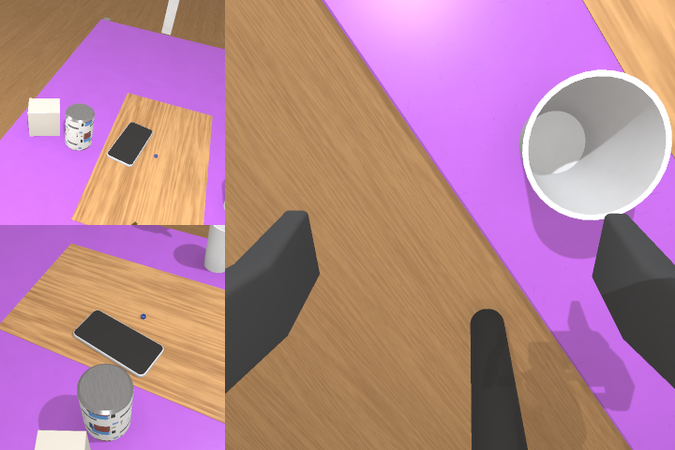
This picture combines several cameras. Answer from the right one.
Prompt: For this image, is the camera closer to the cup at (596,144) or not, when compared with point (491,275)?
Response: Yes.

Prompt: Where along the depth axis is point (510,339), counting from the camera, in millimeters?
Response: 1062 mm.

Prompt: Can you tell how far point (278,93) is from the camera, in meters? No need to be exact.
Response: 0.95 m.

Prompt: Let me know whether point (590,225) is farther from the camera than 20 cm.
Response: Yes.

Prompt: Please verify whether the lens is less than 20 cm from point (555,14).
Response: No.

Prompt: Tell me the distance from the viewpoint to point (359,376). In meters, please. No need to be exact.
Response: 1.11 m.

